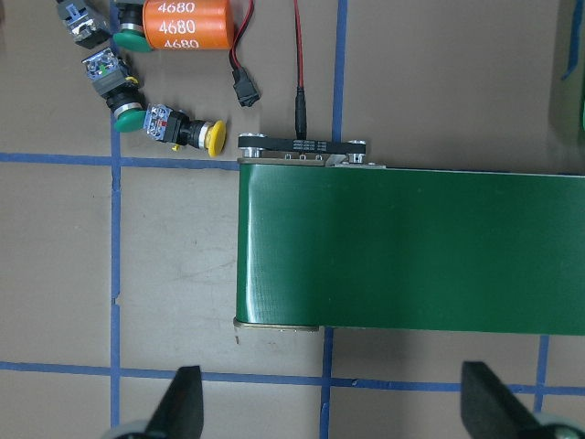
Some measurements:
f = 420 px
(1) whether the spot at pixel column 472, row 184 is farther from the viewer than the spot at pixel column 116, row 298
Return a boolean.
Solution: False
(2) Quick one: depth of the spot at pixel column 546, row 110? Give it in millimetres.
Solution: 447 mm
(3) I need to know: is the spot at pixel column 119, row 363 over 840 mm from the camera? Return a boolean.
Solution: False
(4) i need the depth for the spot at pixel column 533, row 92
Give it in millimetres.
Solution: 446 mm
